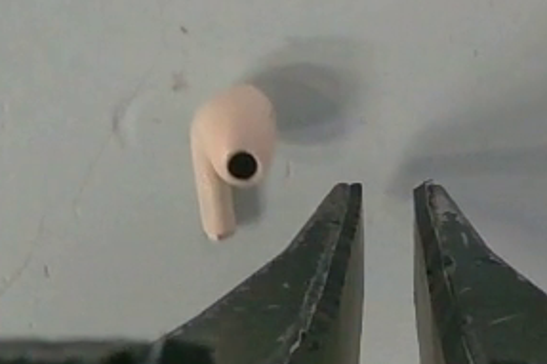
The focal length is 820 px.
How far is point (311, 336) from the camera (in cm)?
8.0
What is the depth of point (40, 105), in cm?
15.2
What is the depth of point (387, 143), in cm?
15.7
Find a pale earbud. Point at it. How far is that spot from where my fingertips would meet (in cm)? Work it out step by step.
Where the fingertips would meet: at (387, 201), depth ≈ 14.9 cm
Pale earbud: at (233, 121), depth ≈ 14.6 cm
Ahead = object depth - fingertip depth = 14.6 - 14.9 = -0.3 cm
Right of the fingertips ≈ -2.7 cm
Down from the fingertips ≈ -1.5 cm
Total distance = √(ahead² + right² + down²) = √((-0.3)² + (-2.7)² + (-1.5)²) = 3.1 cm
